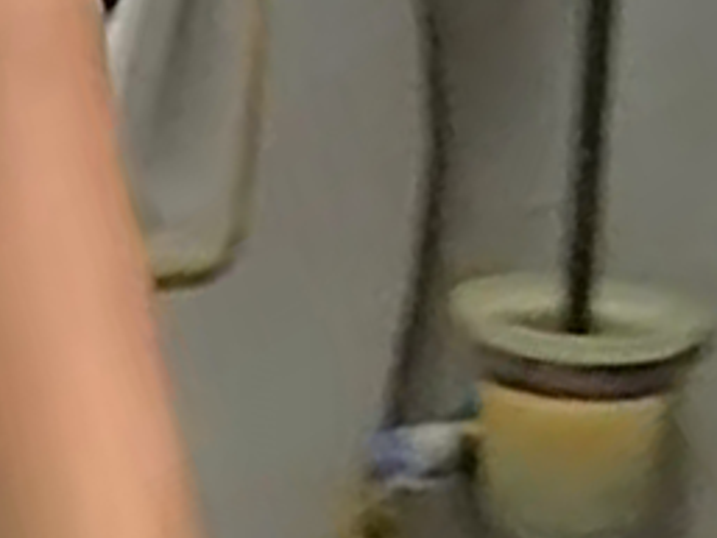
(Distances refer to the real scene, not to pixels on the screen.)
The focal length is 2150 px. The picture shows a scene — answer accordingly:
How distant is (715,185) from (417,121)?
0.166m

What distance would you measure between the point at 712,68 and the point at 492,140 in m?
0.121

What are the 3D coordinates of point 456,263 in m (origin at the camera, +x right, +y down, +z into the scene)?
(0.051, -0.003, 1.140)

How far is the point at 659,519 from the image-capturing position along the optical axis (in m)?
1.094

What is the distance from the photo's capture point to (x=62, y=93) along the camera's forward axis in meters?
0.373

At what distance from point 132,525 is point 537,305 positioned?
735 mm

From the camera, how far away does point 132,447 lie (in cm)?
34.1

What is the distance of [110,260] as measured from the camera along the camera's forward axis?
1.184 ft

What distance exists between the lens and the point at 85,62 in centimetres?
37.8

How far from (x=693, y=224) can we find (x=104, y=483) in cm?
82.4

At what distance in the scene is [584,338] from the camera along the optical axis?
104.7 centimetres

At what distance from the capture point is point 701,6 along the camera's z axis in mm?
1134

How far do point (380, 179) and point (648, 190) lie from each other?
0.147m

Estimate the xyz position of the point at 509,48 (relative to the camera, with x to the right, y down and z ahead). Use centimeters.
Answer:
(7.9, -11.6, 113.4)

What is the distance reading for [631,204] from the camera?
1.154 meters

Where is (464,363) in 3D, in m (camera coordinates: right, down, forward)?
(0.055, 0.049, 1.133)

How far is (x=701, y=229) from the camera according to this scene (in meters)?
1.130

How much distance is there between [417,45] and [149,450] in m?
0.860
